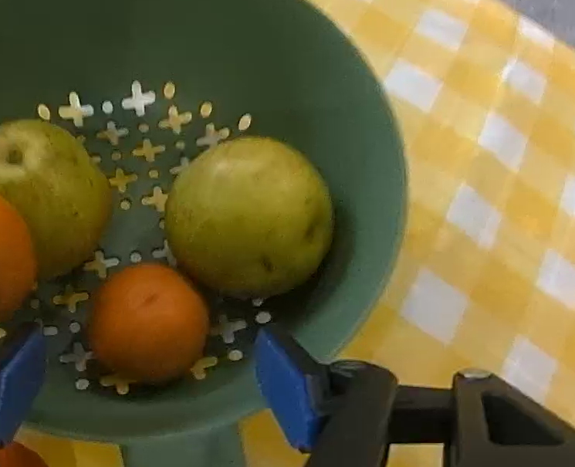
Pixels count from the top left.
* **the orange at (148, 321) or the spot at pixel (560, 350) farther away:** The spot at pixel (560, 350)
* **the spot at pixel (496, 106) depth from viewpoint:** 12.8 inches
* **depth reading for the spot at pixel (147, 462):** 5.7 inches
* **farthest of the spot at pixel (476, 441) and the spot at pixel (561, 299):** The spot at pixel (561, 299)
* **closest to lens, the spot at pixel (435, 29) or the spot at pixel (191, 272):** The spot at pixel (191, 272)
